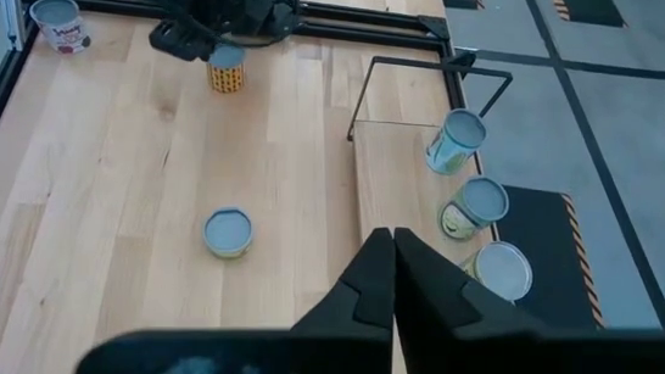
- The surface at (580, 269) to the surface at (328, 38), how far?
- approx. 1.456m
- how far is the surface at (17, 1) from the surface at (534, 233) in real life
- approx. 1.735m
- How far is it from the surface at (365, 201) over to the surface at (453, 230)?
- approx. 0.129m
